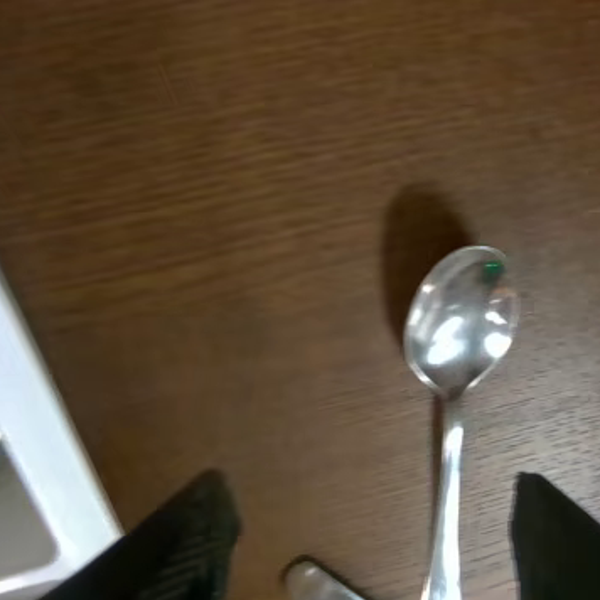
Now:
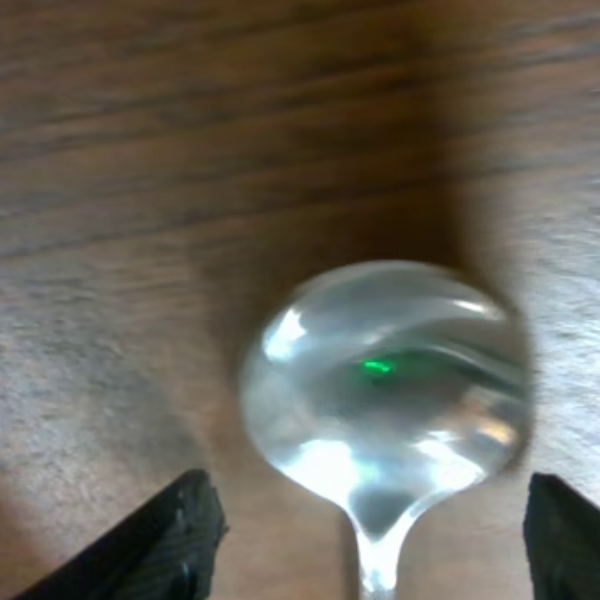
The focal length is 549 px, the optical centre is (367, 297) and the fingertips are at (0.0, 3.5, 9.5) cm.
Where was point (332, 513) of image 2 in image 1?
[431, 397]
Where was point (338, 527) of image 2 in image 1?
[433, 407]
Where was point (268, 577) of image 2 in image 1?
[395, 449]
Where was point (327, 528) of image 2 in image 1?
[427, 408]
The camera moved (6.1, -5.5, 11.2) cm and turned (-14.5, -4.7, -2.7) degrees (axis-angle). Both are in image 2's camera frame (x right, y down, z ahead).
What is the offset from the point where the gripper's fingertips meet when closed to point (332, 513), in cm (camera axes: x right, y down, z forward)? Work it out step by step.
Same point in image 1: (431, 397)
Lens distortion: small
With the camera's turn undone = (431, 397) rotated by (14.5, 4.7, 2.7) degrees = (475, 261)
Shift in y = 261 - 513 = -252 px
Pixels from centre = 261 - 297 = -36 px
Depth = (focal length * move down - pixels from centre * move ahead) / shift = (549 * (-5.5) - (-36) * 11.2) / (-252) = (-3019.5 - (-403.2)) / (-252) = -2616.3 / (-252) = 10.4 cm
Right of the camera = (x - centre x) * depth / focal length = (332 - 367) * 10.4 / 549 = -0.7 cm
Down from the camera = (y - centre y) * depth / focal length = (513 - 297) * 10.4 / 549 = 4.1 cm
From the fingertips = (right, down, depth) - fingertips = (-0.7, 4.1, 10.4) - (0.0, 3.5, 9.5) = (-0.7, 0.6, 0.9) cm
Between the fingers? maybe
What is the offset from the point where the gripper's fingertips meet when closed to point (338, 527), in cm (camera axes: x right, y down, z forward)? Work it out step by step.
Same point in image 1: (433, 407)
Lens distortion: small
With the camera's turn undone = (433, 407) rotated by (14.5, 4.7, 2.7) degrees = (476, 271)
Shift in y = 271 - 527 = -256 px
Pixels from centre = 271 - 297 = -26 px
Depth = (focal length * move down - pixels from centre * move ahead) / shift = (549 * (-5.5) - (-26) * 11.2) / (-256) = (-3019.5 - (-291.2)) / (-256) = -2728.3 / (-256) = 10.7 cm
Right of the camera = (x - centre x) * depth / focal length = (338 - 367) * 10.7 / 549 = -0.6 cm
Down from the camera = (y - centre y) * depth / focal length = (527 - 297) * 10.7 / 549 = 4.5 cm
From the fingertips = (right, down, depth) - fingertips = (-0.6, 4.5, 10.7) - (0.0, 3.5, 9.5) = (-0.6, 1.0, 1.2) cm
Between the fingers? maybe
